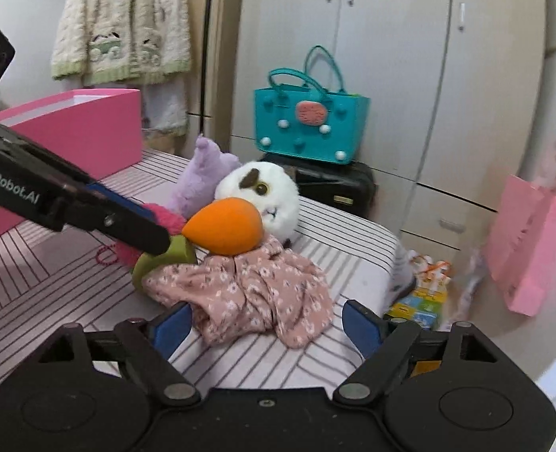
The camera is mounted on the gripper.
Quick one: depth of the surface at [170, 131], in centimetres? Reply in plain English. Around 124.1 cm.
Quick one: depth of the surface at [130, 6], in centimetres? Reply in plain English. Around 77.8 cm.
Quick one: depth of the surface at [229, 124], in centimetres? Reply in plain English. Around 131.8 cm.
